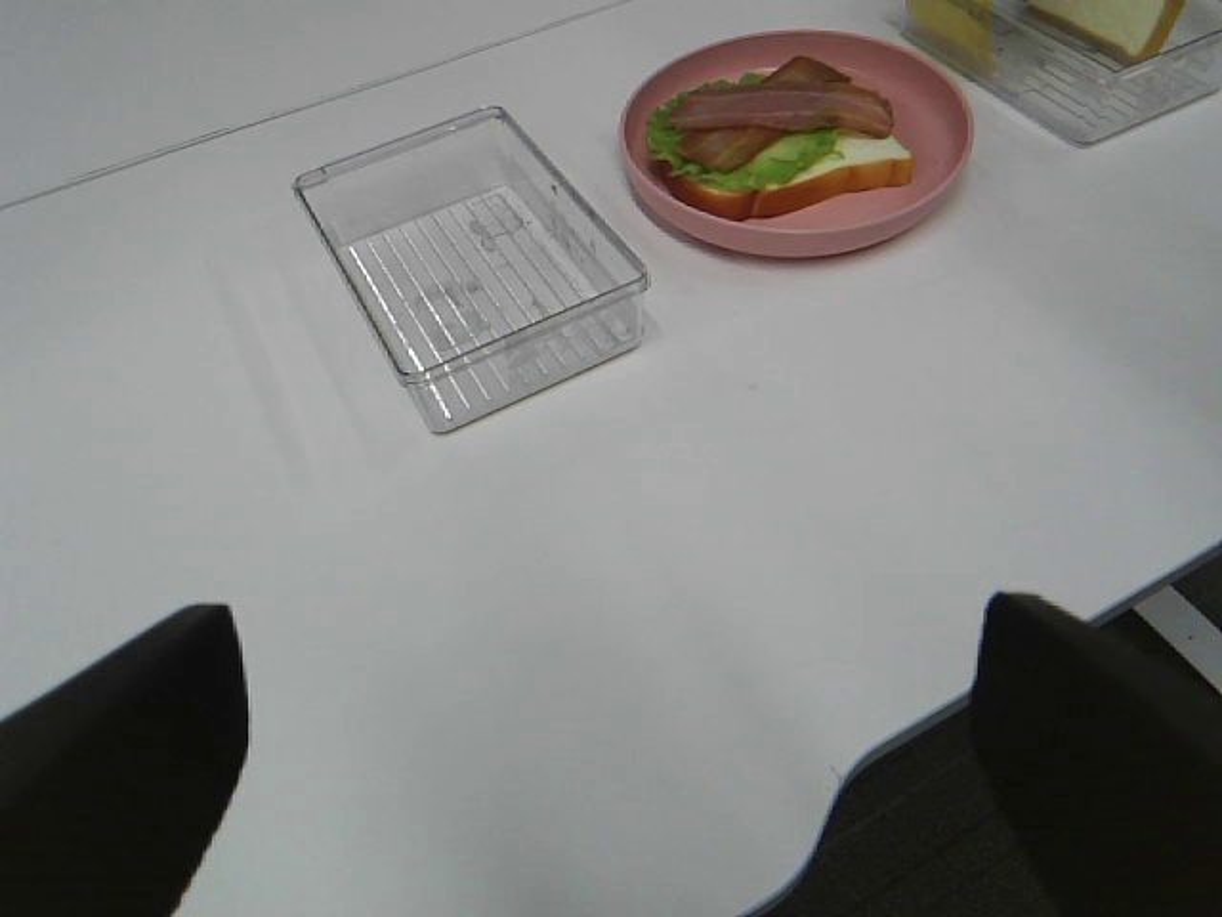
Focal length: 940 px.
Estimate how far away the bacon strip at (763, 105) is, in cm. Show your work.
Real size ≈ 12.6 cm
Opposite edges: (683, 102), (891, 111)
Size in pixels = √((891 - 683)² + (111 - 102)²) = 208 px
Depth = focal length × real size / size in pixels = 940 × 12.6 / 208 = 56.9 cm
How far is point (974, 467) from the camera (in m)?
0.434
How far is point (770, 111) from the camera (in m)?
0.568
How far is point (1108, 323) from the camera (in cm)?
48.5
